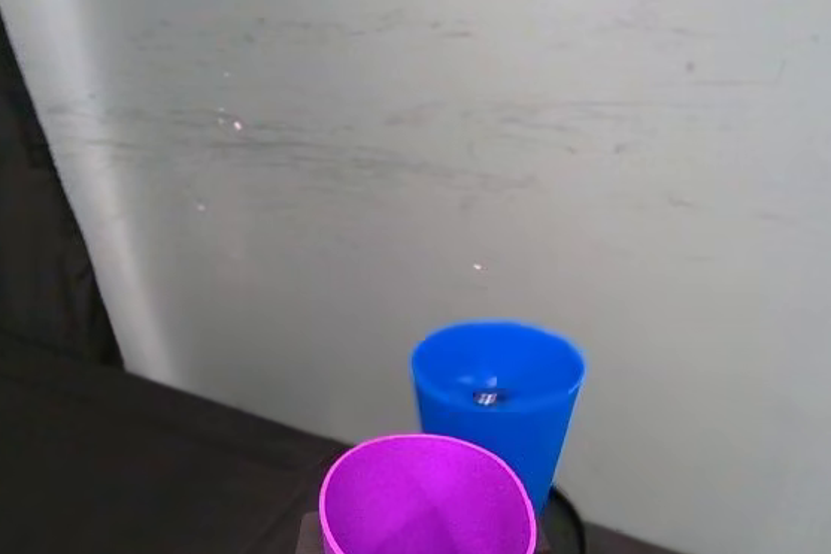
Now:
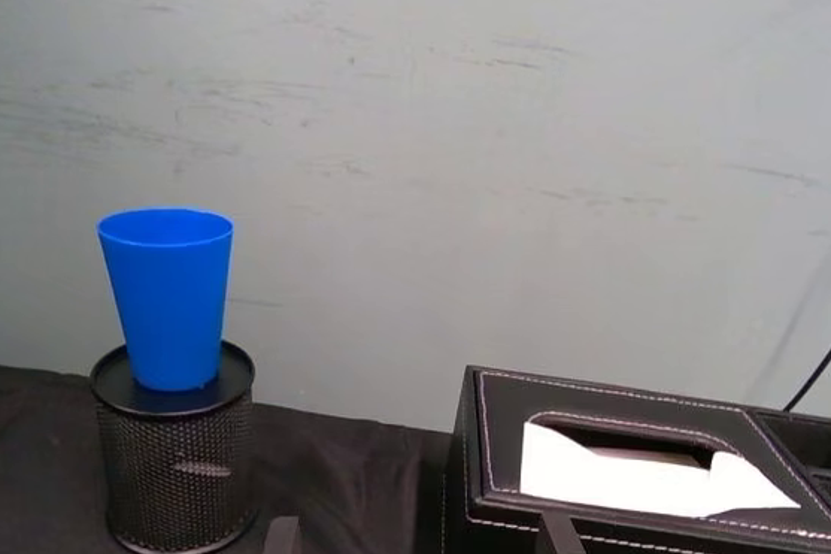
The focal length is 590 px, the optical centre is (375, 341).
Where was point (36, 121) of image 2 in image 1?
[332, 162]
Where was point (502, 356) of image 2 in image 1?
out of view
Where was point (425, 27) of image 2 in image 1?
[816, 6]
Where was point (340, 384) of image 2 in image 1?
[637, 451]
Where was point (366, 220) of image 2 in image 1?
[692, 263]
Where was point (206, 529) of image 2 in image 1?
out of view
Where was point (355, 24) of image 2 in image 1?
[703, 19]
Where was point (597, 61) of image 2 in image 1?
out of view
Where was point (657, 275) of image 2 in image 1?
out of view
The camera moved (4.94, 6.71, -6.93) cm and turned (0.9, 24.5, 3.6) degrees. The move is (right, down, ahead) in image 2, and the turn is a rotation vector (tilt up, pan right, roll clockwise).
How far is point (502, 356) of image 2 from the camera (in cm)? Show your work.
Match in image 1: out of view, so can't triangulate
Estimated depth ≈ 74.0 cm
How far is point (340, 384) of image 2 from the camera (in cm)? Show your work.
Match in image 1: (637, 451)
Lens distortion: small
With the camera's turn undone = (637, 451) rotated by (-0.9, -24.5, -3.6) degrees = (376, 443)
Disparity in y = 443 - 384 = 59 px
Pixels from centre = 443 - 341 = 102 px
Depth = (focal length × move down - pixels from centre × move ahead) / disparity = (590 × 6.71 - 102 × (-6.93)) / 59 = (3958.9 - (-706.86)) / 59 = 4665.76 / 59 = 79.1 cm
